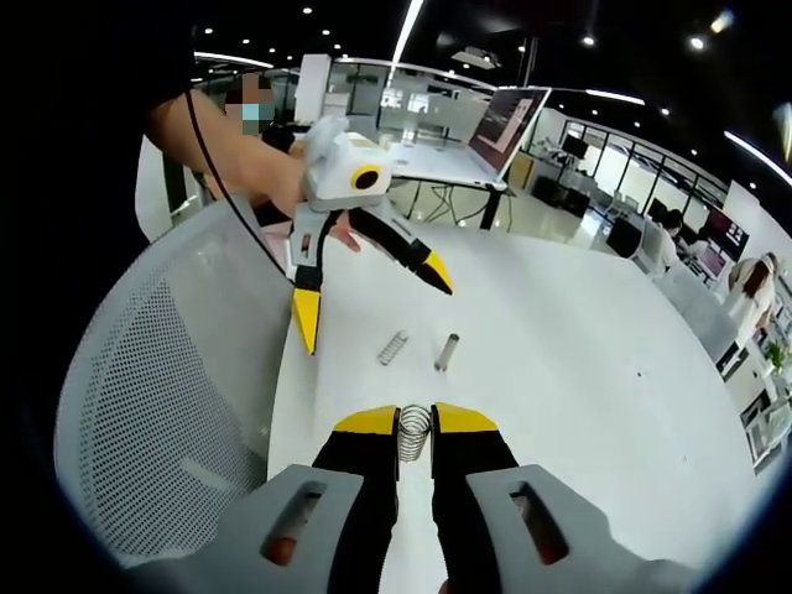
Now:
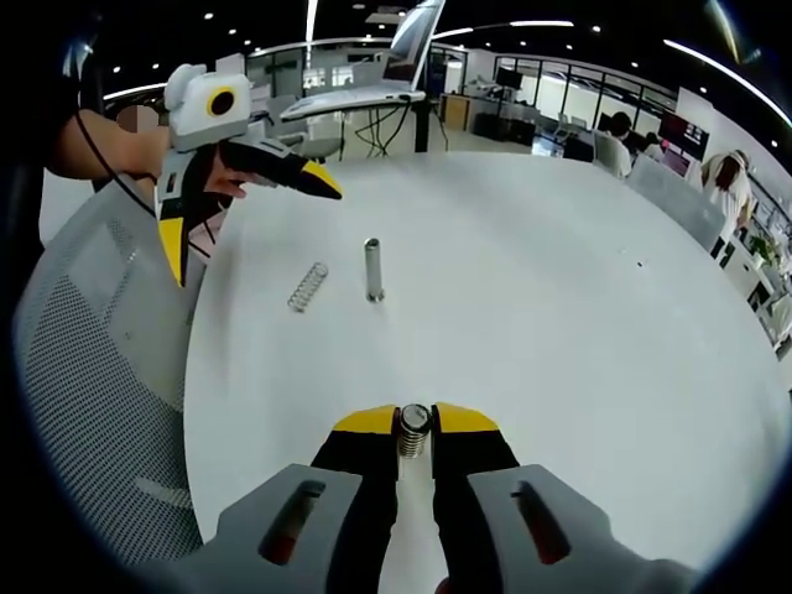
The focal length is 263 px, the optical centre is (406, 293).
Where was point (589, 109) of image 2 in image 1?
[644, 190]
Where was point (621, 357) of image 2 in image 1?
[598, 446]
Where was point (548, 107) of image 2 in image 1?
[606, 181]
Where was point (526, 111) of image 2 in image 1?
[584, 182]
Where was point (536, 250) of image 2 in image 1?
[561, 352]
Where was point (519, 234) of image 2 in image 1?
[551, 335]
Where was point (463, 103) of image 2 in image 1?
[527, 162]
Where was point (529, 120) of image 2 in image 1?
[585, 192]
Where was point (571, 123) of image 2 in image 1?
[624, 201]
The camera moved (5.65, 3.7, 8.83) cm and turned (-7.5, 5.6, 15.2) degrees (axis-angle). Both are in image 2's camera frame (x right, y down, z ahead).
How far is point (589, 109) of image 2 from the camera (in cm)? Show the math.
Match in image 1: (644, 190)
Lens distortion: too large to triangulate
Depth by eye ≈ 343.3 cm
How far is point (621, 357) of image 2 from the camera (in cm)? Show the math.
Match in image 1: (598, 446)
Lens distortion: too large to triangulate
Depth by eye ≈ 18.5 cm
